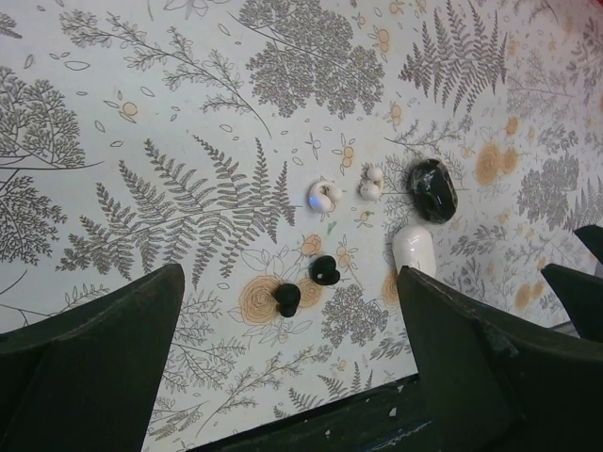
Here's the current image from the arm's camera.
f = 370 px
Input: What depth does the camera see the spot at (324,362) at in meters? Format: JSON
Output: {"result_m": 0.33}
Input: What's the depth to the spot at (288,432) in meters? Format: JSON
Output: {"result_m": 0.33}
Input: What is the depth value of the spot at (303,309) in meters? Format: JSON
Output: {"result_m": 0.31}
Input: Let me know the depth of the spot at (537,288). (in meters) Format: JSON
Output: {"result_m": 0.52}
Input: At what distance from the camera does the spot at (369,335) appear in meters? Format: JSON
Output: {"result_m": 0.36}
